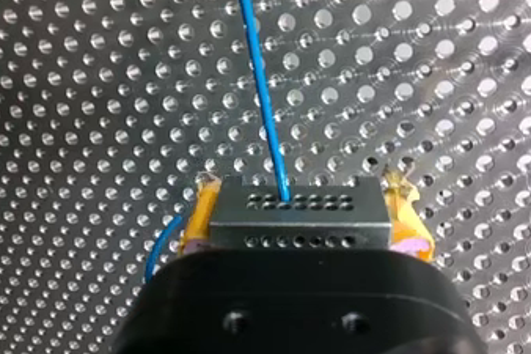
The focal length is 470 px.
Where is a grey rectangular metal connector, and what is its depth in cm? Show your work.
Pixel: (333, 217)
Edge pixels: (212, 213), (387, 213)
Apparent span = 387 − 212 = 175 px
Real span ≈ 4.1 cm
Depth = focal length × real span ÷ apparent span = 470 × 4.1 ÷ 175 = 11.0 cm
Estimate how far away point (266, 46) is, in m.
0.282
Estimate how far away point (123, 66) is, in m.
0.312
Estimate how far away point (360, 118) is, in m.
0.282
